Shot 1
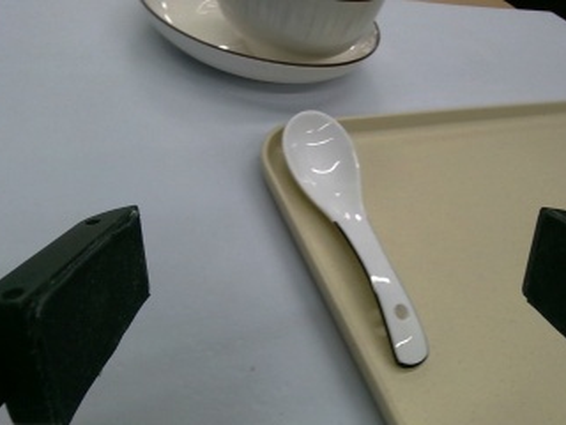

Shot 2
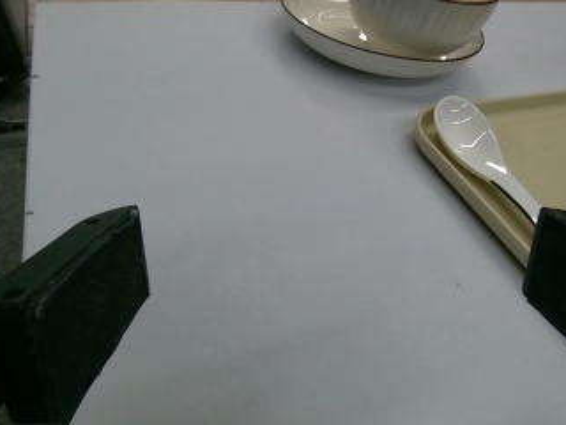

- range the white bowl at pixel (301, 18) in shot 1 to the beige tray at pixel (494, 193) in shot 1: 16.0 centimetres
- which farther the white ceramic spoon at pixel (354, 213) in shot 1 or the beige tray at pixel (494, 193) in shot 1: the beige tray
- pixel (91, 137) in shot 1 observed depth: 20.4 centimetres
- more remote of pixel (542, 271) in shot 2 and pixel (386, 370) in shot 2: pixel (386, 370) in shot 2
